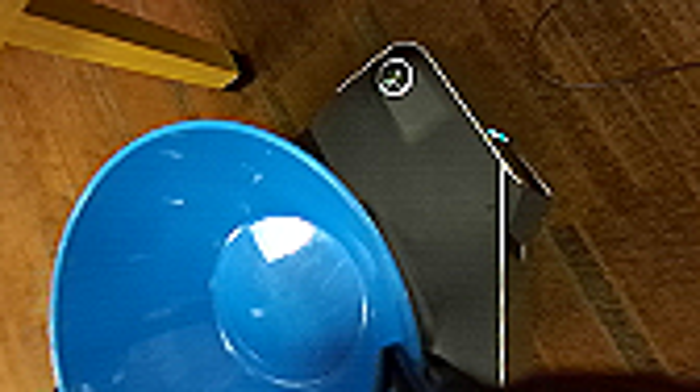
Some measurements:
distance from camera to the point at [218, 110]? 109.0 cm
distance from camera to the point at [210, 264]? 21.0 cm
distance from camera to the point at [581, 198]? 71.6 cm
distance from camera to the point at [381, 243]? 15.5 cm
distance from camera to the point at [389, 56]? 57.0 cm
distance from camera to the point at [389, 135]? 56.7 cm
